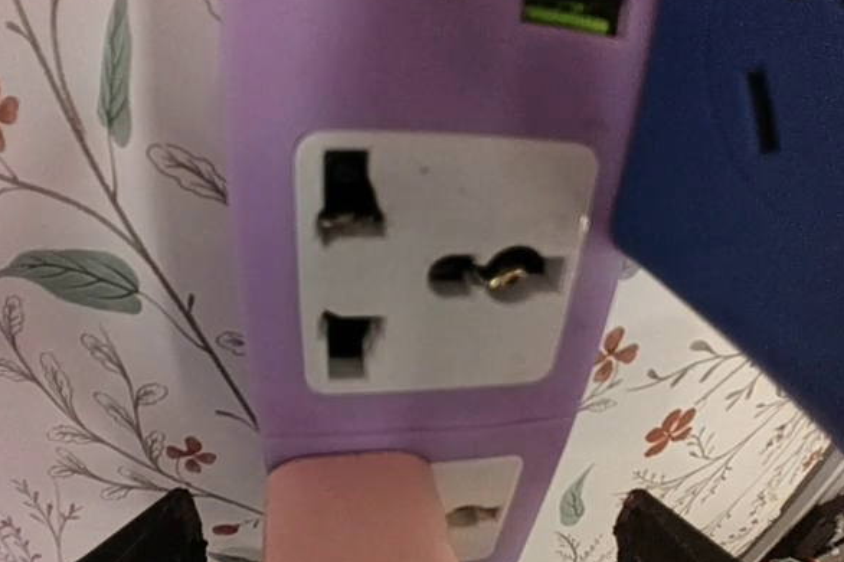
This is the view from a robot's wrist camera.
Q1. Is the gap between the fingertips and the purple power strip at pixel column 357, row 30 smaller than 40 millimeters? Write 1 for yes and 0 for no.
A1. 0

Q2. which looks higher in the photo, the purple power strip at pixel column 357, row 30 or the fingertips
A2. the purple power strip at pixel column 357, row 30

